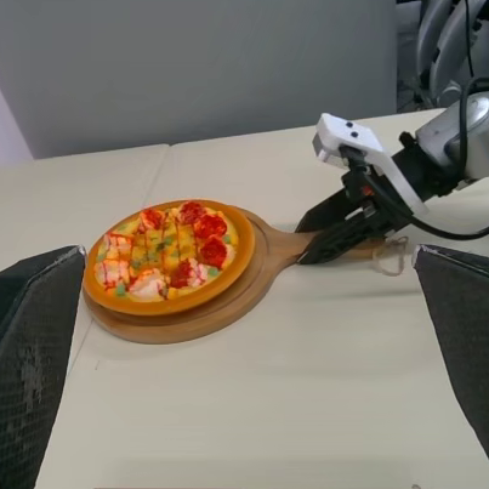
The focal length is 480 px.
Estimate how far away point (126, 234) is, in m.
0.487
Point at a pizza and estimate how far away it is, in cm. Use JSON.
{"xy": [168, 251], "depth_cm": 45.9}
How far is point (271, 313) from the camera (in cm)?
40.6
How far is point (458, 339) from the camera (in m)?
0.086
